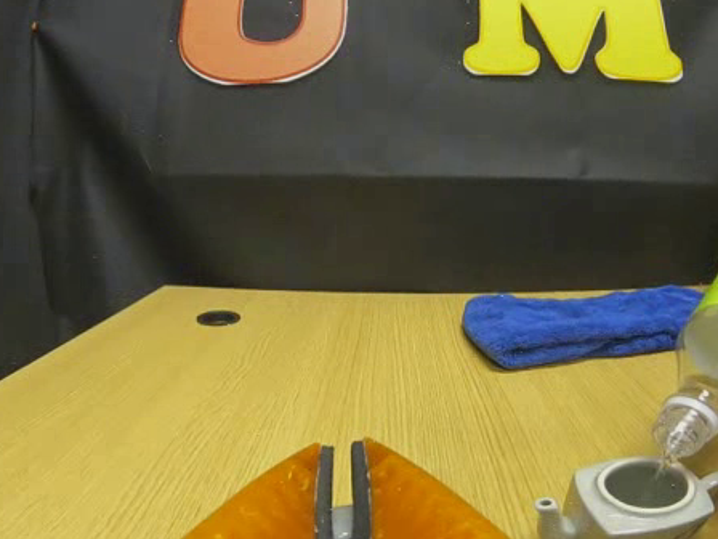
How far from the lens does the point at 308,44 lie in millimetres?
669

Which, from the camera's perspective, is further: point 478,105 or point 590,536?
point 478,105

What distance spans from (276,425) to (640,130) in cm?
63.1

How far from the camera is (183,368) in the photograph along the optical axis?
453mm

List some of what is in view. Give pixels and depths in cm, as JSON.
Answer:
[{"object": "teapot", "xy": [633, 512], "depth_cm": 16.0}]

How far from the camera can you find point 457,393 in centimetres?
40.9

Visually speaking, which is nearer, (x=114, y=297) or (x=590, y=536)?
(x=590, y=536)

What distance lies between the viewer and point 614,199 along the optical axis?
2.115ft

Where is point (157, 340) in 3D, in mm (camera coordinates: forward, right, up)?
(529, -220, -92)

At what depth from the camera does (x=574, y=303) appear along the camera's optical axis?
0.531m

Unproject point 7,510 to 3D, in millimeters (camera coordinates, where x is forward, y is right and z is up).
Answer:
(211, -198, -163)

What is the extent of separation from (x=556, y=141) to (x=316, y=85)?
0.346 meters

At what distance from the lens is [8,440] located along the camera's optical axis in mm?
287

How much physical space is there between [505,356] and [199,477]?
0.951 feet

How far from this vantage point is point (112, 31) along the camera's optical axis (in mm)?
673

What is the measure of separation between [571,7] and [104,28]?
727 millimetres

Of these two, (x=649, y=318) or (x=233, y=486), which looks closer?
(x=233, y=486)

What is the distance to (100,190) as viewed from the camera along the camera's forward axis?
2.451 feet
